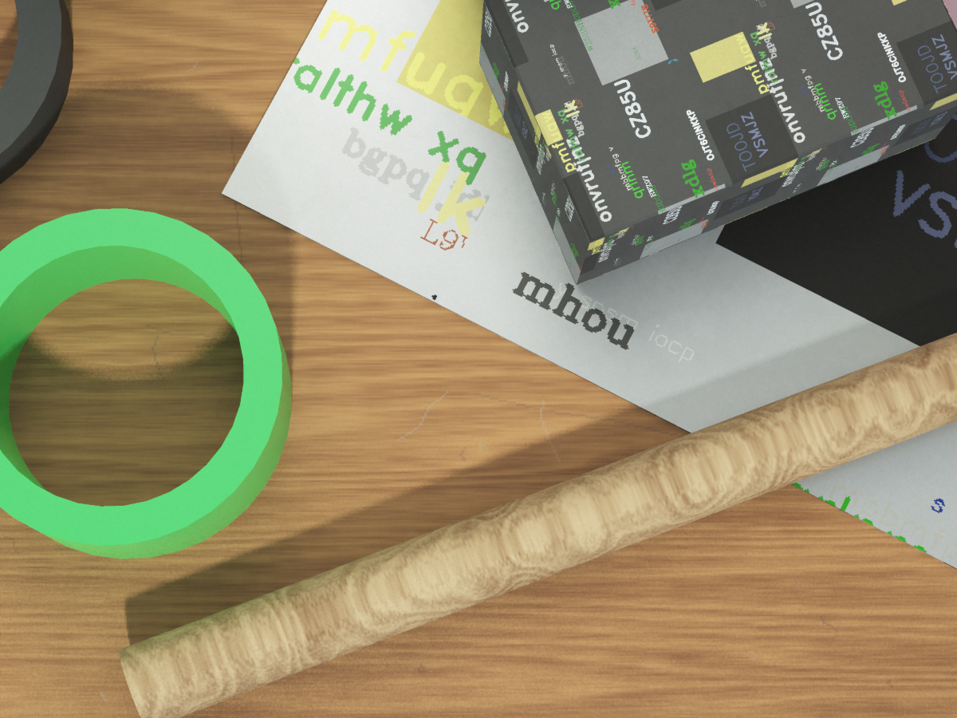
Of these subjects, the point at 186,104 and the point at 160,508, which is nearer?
the point at 160,508

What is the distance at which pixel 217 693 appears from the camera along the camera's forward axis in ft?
2.22

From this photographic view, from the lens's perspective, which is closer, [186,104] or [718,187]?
[718,187]

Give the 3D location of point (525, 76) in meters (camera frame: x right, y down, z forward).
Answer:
(0.013, -0.081, 0.664)

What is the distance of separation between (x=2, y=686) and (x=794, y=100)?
29.3 centimetres

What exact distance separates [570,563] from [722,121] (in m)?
0.14

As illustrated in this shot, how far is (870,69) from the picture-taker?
66.6 cm

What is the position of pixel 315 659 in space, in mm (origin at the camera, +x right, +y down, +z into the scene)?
(-48, 88, 679)

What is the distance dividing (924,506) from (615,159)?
0.15m

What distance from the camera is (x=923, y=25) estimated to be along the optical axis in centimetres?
66.9

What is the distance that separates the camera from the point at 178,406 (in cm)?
71.2

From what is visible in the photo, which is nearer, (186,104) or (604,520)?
(604,520)

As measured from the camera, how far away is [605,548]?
2.253 ft

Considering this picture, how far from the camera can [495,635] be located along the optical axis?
2.304 feet

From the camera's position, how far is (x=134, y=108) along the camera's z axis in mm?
727

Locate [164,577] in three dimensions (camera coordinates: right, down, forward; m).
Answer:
(-0.095, 0.067, 0.703)

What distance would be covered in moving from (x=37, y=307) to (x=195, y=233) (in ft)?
0.21

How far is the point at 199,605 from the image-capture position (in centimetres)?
70.2

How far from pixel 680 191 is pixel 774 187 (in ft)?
0.16

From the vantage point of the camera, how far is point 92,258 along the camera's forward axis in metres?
0.68

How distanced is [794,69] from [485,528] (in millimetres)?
161
